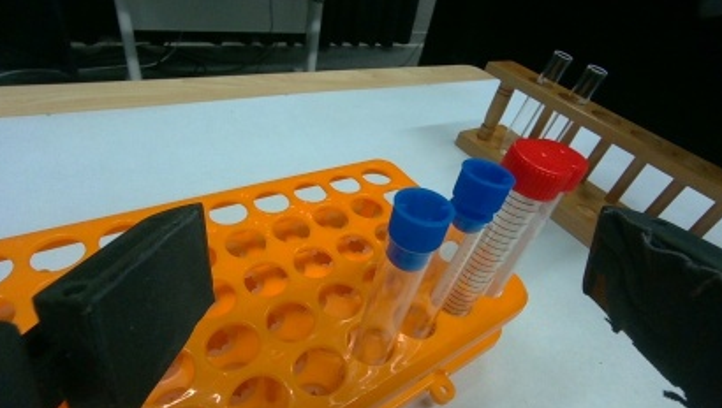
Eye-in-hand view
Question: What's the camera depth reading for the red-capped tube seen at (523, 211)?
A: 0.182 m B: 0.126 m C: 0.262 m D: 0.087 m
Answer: B

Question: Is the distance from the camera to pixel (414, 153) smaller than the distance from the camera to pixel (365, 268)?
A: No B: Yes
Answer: A

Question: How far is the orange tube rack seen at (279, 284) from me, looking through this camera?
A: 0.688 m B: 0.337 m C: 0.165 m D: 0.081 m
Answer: C

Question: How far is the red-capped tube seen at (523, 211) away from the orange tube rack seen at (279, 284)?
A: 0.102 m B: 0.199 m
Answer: A

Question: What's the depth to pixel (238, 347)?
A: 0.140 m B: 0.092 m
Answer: A

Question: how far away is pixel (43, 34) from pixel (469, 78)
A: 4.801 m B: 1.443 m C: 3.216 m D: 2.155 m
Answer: B

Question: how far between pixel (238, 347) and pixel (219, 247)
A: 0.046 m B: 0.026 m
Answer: A

